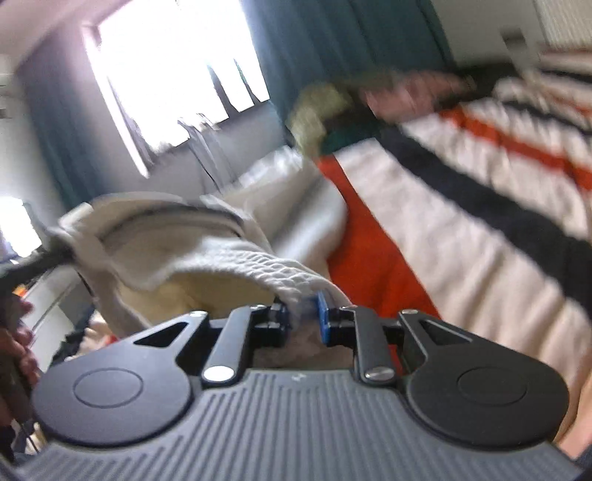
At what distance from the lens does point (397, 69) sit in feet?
5.115

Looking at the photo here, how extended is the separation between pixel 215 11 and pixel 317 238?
2.040 m

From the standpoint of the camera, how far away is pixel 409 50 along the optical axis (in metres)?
1.505

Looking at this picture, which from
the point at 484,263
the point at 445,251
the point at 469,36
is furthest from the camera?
the point at 469,36

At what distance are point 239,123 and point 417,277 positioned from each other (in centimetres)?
170.8

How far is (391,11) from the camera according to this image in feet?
4.520

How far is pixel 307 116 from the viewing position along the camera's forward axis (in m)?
1.436

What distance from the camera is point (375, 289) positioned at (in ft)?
0.924

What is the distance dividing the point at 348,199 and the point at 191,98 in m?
1.736

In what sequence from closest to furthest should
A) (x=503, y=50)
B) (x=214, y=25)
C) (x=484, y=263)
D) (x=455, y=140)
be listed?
(x=484, y=263)
(x=455, y=140)
(x=503, y=50)
(x=214, y=25)

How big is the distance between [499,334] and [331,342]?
6.74 inches

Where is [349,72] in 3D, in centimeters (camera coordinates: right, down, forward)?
(30.9, -102.9, 154.7)

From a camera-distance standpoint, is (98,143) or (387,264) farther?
(98,143)

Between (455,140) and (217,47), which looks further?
(217,47)

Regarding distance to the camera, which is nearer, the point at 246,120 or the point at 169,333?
the point at 169,333

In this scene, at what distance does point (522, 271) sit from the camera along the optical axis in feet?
0.656

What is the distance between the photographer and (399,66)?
155.0cm

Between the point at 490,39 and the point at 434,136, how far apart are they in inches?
53.36

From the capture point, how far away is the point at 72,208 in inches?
62.46

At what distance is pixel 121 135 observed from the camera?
1616mm

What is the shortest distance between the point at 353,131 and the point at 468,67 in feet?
3.508

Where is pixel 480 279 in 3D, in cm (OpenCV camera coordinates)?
(17.1, 4.5, 22.1)

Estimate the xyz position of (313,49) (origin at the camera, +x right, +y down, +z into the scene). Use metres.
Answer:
(0.074, -1.158, 1.469)
